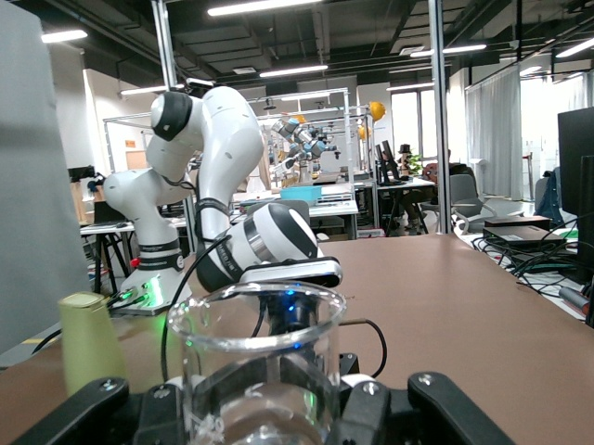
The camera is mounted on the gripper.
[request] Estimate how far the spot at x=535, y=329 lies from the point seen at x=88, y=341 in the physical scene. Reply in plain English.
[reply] Taking depth into account, the point seen at x=88, y=341 and the spot at x=535, y=329 are 31.0 inches apart.
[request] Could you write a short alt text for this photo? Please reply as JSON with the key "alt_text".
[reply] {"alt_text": "A white robot arm on a brown table in a busy workshop-style office, with a clear glass container held close to the camera"}
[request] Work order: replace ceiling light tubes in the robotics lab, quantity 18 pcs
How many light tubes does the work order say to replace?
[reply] 18 pcs
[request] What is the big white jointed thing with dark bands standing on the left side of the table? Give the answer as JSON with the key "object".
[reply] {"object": "robot arm"}
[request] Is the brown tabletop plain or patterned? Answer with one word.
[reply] Plain
